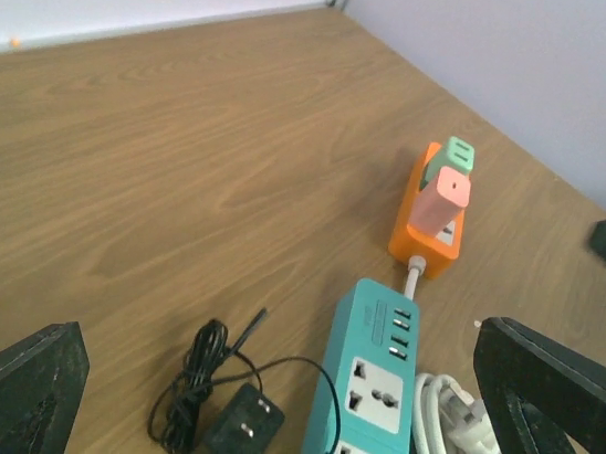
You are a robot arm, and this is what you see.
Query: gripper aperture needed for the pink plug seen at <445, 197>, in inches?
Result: Approx. 1.3 in.
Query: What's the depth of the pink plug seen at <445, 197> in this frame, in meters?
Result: Approx. 0.330 m.
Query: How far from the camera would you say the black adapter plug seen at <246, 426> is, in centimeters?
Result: Approx. 21.4 cm.
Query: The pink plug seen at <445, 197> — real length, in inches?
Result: Approx. 2.3 in.
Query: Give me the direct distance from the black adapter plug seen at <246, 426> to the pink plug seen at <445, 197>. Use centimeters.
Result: Approx. 21.7 cm.
